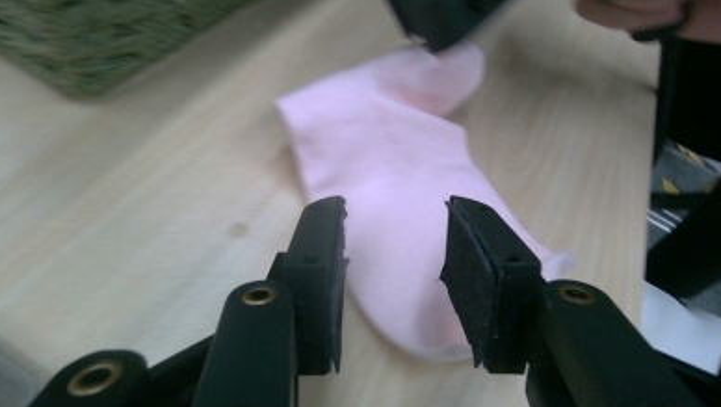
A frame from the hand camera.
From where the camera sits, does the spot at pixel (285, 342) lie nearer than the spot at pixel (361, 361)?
Yes.
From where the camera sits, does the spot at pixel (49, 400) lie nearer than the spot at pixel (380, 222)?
Yes.
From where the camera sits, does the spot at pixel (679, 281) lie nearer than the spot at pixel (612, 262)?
No.
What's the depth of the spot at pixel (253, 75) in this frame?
181 millimeters.
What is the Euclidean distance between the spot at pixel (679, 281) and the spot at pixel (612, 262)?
302 millimeters.
